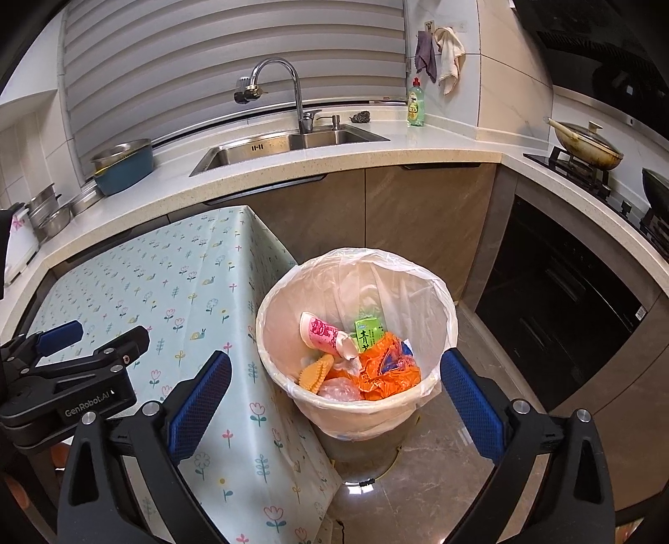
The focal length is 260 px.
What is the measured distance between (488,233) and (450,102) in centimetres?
55.6

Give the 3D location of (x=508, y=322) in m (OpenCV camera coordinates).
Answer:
(0.689, 0.162, 0.866)

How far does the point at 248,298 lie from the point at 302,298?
3.99 inches

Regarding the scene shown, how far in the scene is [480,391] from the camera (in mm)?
75

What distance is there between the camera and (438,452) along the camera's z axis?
0.715 meters

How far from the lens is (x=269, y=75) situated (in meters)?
0.806

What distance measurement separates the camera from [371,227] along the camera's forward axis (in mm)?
728

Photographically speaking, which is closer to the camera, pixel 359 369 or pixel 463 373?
pixel 463 373

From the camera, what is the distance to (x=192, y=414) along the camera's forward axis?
0.233ft

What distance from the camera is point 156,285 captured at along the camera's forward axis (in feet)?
1.135

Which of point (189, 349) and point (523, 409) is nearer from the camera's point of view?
point (523, 409)

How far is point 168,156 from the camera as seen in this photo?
2.746ft

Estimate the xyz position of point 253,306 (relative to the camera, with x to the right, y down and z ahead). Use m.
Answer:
(-0.106, 0.032, 0.318)

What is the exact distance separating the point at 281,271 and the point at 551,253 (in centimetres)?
81.3

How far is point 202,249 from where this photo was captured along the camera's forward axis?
1.329 feet

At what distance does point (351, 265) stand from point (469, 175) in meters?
0.591

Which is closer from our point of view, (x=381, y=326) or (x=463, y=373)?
(x=463, y=373)
